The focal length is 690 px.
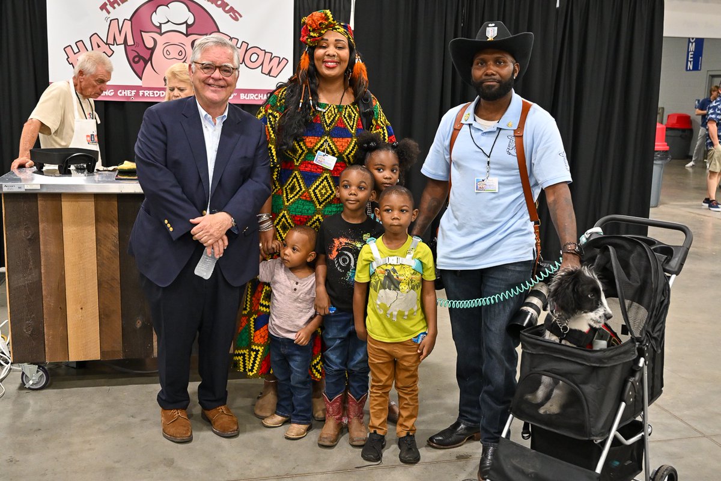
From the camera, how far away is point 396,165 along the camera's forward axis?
316 centimetres

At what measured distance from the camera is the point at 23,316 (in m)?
3.55

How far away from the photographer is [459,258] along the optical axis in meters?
2.84

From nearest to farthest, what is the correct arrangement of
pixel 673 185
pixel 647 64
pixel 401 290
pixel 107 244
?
pixel 401 290 → pixel 107 244 → pixel 647 64 → pixel 673 185

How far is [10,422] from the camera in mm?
3312

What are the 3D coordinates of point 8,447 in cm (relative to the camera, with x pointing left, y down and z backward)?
(157, 92, -308)

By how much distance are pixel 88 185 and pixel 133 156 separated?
2434mm

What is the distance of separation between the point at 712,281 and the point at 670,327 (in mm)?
1641

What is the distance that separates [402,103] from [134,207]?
3173mm

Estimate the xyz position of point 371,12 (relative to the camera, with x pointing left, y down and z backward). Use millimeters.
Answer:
(-91, -1958, -5969)

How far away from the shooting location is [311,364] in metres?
3.36

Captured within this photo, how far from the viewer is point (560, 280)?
7.82ft

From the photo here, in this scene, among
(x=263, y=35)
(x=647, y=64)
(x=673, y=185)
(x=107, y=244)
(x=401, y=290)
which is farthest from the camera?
(x=673, y=185)

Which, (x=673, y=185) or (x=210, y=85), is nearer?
(x=210, y=85)

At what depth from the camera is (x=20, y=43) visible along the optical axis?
18.0 feet

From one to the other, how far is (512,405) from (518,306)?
22.1 inches

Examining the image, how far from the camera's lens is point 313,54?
10.4 feet

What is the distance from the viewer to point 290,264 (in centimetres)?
315

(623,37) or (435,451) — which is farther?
(623,37)

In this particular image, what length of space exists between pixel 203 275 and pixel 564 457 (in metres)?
1.63

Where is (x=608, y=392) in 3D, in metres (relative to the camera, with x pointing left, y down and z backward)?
(-0.79, 0.48, -2.21)

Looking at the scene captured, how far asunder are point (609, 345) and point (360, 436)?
1.26 meters

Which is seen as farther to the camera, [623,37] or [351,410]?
[623,37]
